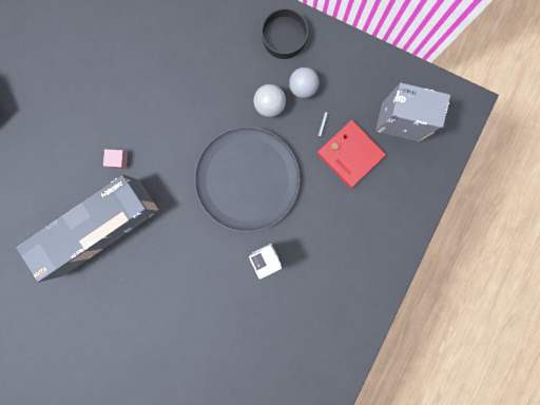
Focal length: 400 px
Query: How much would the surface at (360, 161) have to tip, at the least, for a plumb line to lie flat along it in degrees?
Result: 90
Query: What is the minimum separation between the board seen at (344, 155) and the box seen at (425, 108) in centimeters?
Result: 1.6
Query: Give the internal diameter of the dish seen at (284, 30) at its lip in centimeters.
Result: 6.0
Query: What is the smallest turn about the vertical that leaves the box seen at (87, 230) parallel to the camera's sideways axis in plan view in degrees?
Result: 34
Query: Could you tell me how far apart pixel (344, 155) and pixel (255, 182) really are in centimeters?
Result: 12.6
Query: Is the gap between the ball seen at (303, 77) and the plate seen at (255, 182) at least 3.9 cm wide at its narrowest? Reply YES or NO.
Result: YES
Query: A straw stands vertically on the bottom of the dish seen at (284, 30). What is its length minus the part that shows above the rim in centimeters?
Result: 1.8
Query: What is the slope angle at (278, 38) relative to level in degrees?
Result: 0
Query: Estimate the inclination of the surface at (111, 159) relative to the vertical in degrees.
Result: 90
